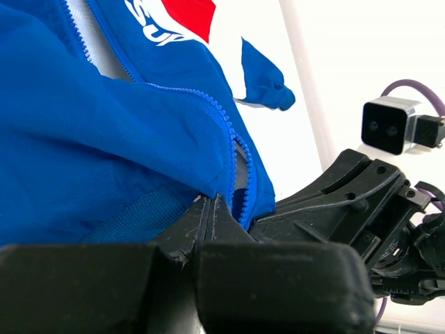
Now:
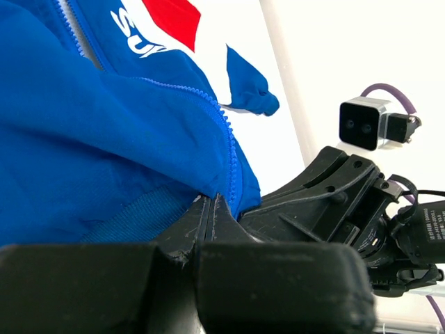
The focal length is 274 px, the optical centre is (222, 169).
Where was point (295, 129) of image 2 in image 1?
[311, 125]
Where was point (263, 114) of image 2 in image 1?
[278, 109]
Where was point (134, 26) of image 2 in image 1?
[149, 16]
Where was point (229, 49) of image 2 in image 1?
[244, 41]
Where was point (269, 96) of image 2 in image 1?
[285, 90]
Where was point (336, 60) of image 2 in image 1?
[356, 53]
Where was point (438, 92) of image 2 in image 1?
out of view
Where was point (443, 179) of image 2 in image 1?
out of view
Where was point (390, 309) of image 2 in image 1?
[407, 312]
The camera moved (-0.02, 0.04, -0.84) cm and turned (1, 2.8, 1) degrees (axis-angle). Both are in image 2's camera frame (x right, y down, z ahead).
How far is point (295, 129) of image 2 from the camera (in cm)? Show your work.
In image 1: (311, 125)
Lens distortion: small
Corrected for the turn = (311, 125) rotated by (-1, -2.8, -1) degrees = (295, 129)
Parallax in x = 295 - 295 = 0 px, too small to triangulate
Estimated depth ~ 75.6 cm
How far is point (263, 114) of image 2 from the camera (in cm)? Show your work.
In image 1: (278, 109)
Lens distortion: small
Corrected for the turn = (278, 109) rotated by (-1, -2.8, -1) degrees = (263, 114)
Parallax in x = 263 - 263 = 0 px, too small to triangulate
Estimated depth ~ 61.6 cm
